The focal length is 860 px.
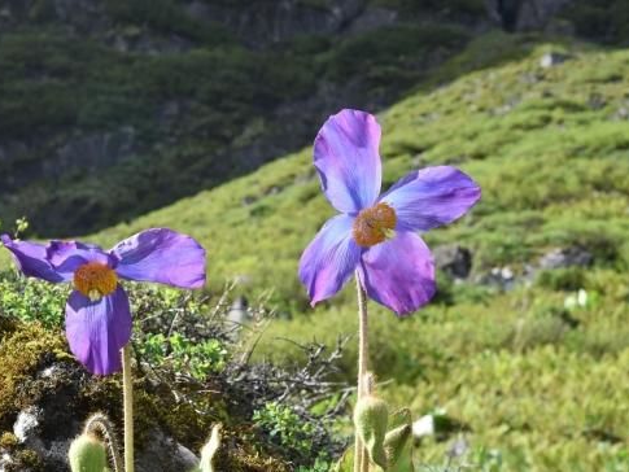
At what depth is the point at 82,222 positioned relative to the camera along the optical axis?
33235 mm

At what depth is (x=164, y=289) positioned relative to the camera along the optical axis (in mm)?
3029

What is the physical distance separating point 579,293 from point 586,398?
4.28 meters

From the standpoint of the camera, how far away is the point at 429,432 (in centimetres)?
538

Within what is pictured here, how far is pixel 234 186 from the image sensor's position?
3067 cm

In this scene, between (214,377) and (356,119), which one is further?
(214,377)

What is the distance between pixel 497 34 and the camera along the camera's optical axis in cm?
5006

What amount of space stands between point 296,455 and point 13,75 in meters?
44.8

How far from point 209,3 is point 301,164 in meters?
30.5

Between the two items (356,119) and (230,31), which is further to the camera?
(230,31)

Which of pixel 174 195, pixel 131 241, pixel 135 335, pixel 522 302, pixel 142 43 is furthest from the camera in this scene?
pixel 142 43

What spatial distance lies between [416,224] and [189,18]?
181 ft

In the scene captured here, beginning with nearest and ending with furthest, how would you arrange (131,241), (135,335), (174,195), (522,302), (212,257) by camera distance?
(131,241) → (135,335) → (522,302) → (212,257) → (174,195)

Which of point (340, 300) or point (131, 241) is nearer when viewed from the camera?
point (131, 241)

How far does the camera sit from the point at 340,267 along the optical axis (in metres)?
1.42

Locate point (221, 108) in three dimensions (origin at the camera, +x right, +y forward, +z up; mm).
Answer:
(-4808, 44444, 6578)

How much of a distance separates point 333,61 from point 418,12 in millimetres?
10492

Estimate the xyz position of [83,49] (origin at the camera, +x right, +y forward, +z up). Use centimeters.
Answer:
(-1270, 4743, 1024)

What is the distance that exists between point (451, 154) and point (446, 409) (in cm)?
1981

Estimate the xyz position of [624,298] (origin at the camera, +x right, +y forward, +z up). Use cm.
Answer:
(340, 948, -69)

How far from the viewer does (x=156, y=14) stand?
172 feet

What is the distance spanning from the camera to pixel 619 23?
51.6 m

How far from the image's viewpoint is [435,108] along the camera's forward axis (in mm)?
36402
